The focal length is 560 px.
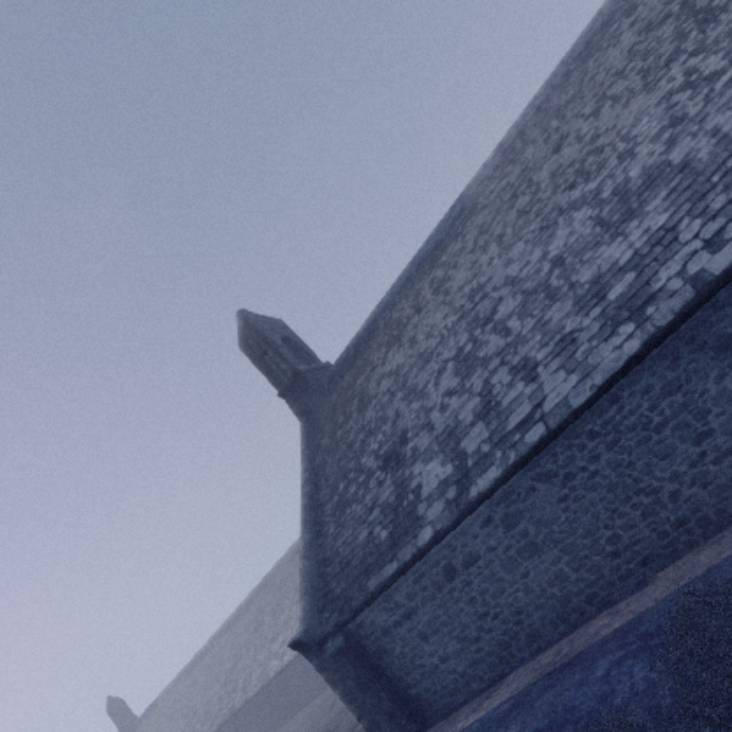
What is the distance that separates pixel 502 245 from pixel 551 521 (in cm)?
654

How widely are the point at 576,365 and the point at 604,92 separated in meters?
6.74

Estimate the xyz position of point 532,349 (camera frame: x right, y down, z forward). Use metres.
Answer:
(3.12, -0.25, 10.74)

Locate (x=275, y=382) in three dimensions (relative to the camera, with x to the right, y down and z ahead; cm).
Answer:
(-311, 68, 1940)

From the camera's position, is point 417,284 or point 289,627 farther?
point 289,627

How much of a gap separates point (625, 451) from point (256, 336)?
13.4m

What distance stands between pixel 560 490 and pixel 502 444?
129 centimetres

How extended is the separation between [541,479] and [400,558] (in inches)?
133

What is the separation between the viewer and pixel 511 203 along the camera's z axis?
14.0 metres

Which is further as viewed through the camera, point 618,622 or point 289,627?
point 289,627

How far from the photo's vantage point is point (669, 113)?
1058 centimetres

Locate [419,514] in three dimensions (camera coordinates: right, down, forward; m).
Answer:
(1.11, 3.11, 11.30)

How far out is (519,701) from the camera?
8.62 m

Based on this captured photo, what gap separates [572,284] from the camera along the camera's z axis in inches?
419

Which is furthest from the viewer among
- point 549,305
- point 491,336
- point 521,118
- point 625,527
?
point 521,118

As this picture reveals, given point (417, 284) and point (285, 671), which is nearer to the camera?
point (417, 284)

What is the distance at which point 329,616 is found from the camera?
1236cm

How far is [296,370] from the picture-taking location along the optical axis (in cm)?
1873

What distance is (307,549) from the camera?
1434 centimetres

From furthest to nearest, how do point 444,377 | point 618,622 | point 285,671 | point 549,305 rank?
point 285,671
point 444,377
point 549,305
point 618,622

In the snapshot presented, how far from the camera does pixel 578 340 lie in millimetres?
9825

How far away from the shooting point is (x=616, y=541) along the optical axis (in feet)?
30.1

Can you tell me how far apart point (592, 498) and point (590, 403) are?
1657 millimetres
